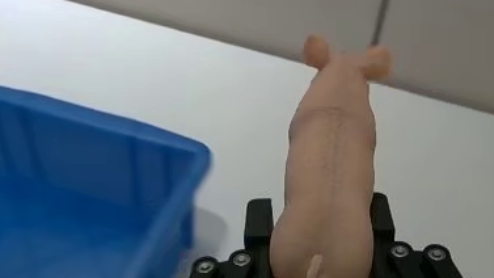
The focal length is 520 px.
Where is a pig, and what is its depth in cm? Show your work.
Position in the image: (332, 155)
Opposite edges: (286, 170), (373, 183)
Span in the image = √((373 − 286)² + (183 − 170)²) = 88 px
Physical span ≈ 2.8 cm
Depth = focal length × physical span ÷ span in the image = 520 × 2.8 ÷ 88 = 16.5 cm
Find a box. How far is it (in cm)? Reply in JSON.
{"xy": [55, 150], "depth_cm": 33.6}
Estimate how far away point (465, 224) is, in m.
0.39
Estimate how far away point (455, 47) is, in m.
0.48
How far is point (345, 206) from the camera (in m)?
0.15
